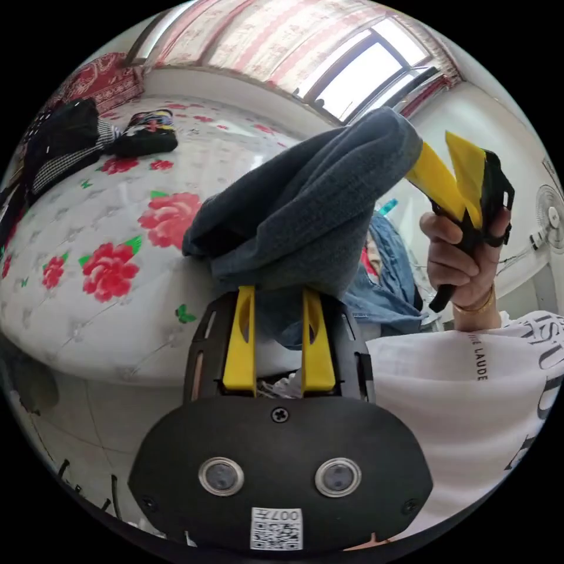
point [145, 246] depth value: 11 in
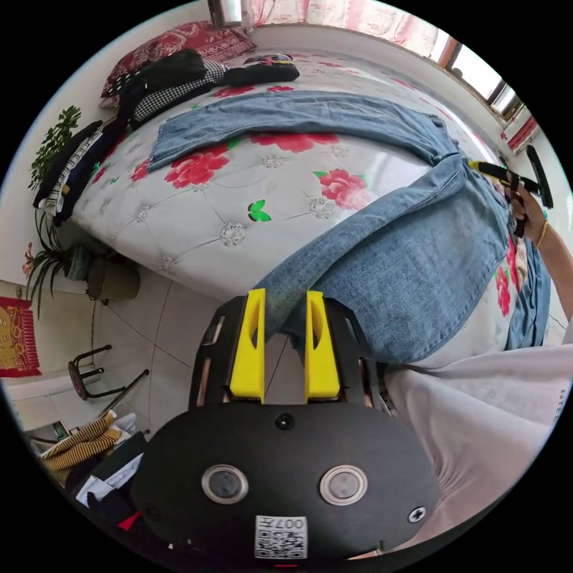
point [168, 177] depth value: 9 in
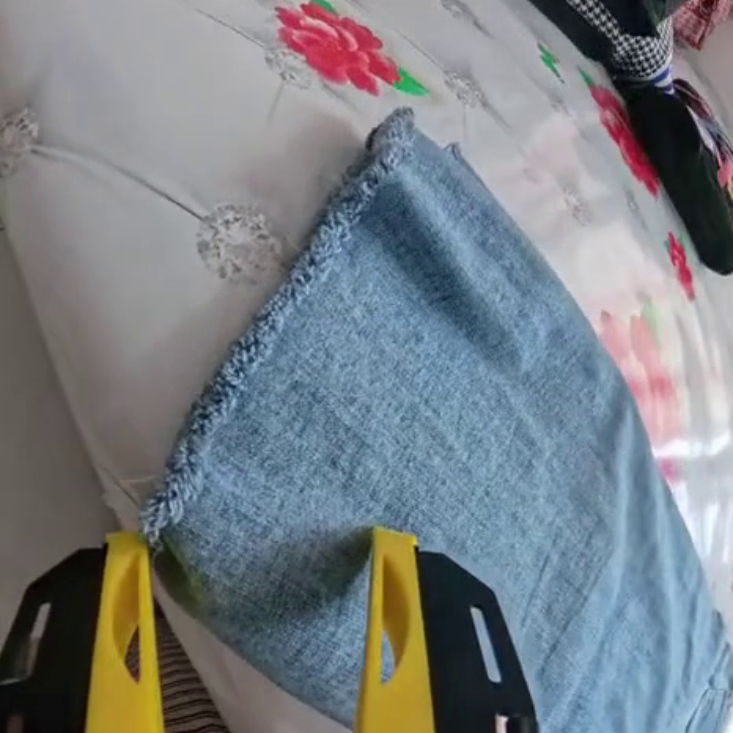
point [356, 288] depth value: 8 in
